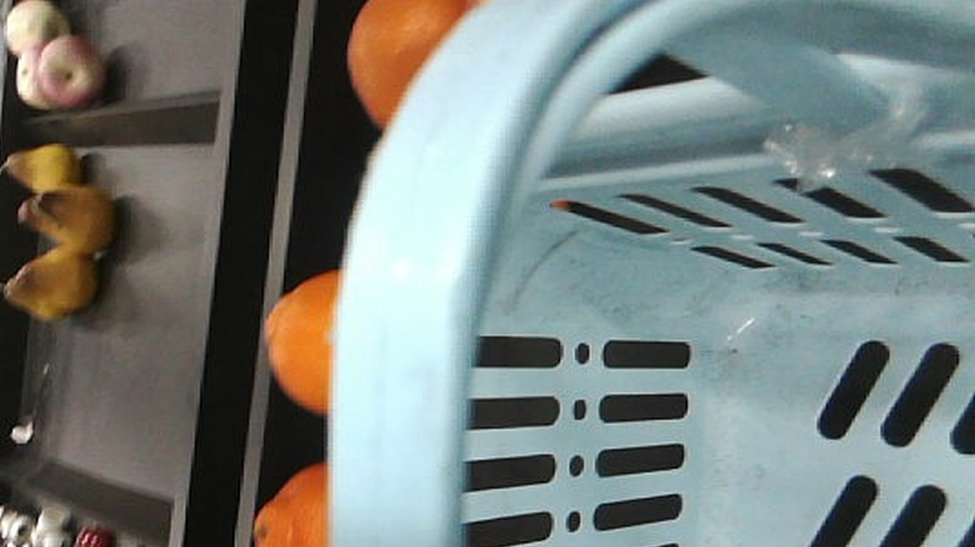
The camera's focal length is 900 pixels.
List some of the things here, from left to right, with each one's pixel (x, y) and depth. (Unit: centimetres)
1. red apple: [28, 88], 113.7 cm
2. yellow pear: [50, 166], 112.0 cm
3. yellow pear: [59, 282], 104.7 cm
4. red apple: [70, 71], 105.4 cm
5. yellow pear: [82, 218], 101.4 cm
6. orange fruit: [297, 331], 55.7 cm

